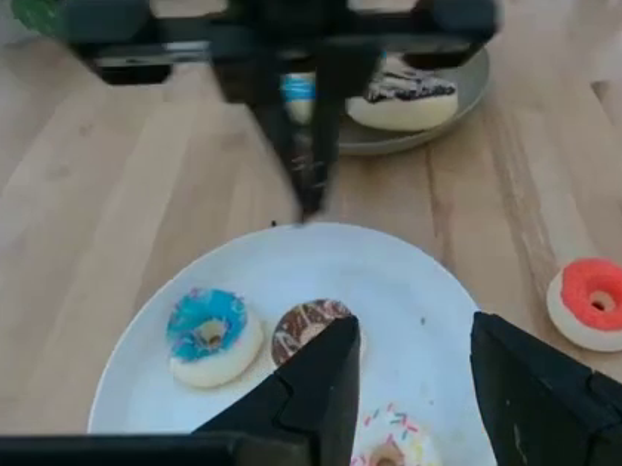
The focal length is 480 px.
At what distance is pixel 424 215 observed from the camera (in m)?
0.309

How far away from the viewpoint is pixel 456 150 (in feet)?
1.128

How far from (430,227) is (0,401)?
0.862 feet

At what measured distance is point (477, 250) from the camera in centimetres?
28.3

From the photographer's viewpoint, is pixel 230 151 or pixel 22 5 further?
pixel 22 5

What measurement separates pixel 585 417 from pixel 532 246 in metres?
0.244

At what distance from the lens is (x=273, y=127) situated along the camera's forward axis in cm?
21.5

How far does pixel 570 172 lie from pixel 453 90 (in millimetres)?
98

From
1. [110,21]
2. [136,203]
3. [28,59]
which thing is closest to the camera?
[110,21]

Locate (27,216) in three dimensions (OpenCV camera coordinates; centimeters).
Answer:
(-20.5, -1.2, 37.4)

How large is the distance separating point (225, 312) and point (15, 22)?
0.438m

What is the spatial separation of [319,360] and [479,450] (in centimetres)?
16.8

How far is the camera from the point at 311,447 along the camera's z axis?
58mm

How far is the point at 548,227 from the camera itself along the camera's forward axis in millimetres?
285

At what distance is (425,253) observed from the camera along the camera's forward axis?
0.858 feet

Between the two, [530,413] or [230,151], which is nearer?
[530,413]

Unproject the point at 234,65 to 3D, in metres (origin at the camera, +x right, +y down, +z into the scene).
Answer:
(-0.030, -0.068, 0.201)

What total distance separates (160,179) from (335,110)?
0.203 m

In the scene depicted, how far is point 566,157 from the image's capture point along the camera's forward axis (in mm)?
320

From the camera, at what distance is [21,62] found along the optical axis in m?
0.536

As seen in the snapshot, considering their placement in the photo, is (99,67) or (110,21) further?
(99,67)

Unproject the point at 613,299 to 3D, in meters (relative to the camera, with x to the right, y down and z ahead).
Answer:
(0.157, 0.035, 0.231)

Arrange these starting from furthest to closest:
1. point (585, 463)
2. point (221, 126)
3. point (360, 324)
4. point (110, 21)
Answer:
point (221, 126)
point (360, 324)
point (110, 21)
point (585, 463)
